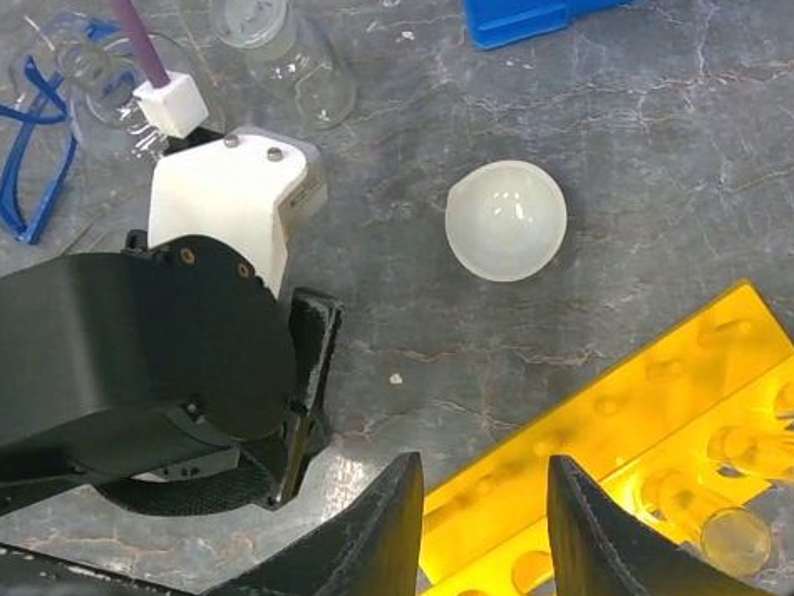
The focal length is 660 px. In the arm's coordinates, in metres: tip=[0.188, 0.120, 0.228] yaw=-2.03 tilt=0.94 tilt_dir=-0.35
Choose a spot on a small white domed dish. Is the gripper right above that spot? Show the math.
Small white domed dish: pixel (508, 221)
Going straight down, the gripper lands at: (547, 442)
Gap right in the picture ~ -0.019 m
Gap up in the picture ~ 0.120 m
Picture right, in the arm's axes = (cos(yaw), sin(yaw)) = (cos(-2.03), sin(-2.03)) = (-0.443, -0.896)
Picture up, in the arm's axes = (-sin(yaw), cos(yaw)) = (0.896, -0.443)
Move = gap right * picture right + gap up * picture up = -0.019 * (-0.443, -0.896) + 0.120 * (0.896, -0.443) = (0.116, -0.036) m
New position = tip + move = (0.188, 0.120) + (0.116, -0.036) = (0.304, 0.084) m
Length of the move = sqrt(0.116**2 + (-0.036)**2) = 0.121 m
Lined up (within 0.02 m)? 0.121 >= 0.02, so no
